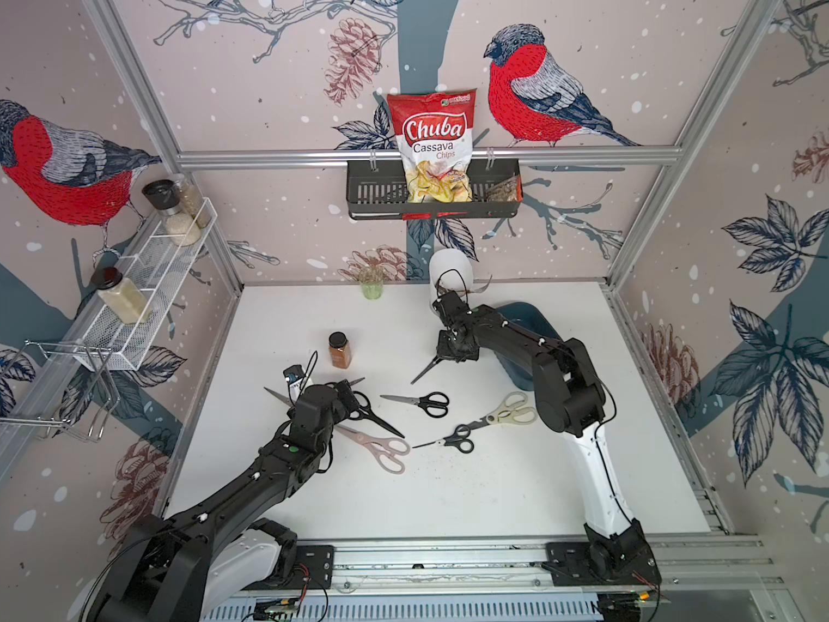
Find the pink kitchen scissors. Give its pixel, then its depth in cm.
(386, 451), 89.4 cm
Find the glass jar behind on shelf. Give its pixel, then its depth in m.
(201, 213), 0.882 m
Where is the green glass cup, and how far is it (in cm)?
(372, 285), 112.9 cm
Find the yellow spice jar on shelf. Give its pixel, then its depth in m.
(124, 299), 0.677 m
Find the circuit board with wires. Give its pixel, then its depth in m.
(308, 608), 0.711 m
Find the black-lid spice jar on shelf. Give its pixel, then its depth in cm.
(181, 229), 84.1 cm
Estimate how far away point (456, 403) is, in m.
0.97
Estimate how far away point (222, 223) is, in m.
1.11
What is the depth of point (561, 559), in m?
0.74
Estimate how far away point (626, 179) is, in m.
1.04
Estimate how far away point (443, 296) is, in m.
0.88
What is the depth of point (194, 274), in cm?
106.6
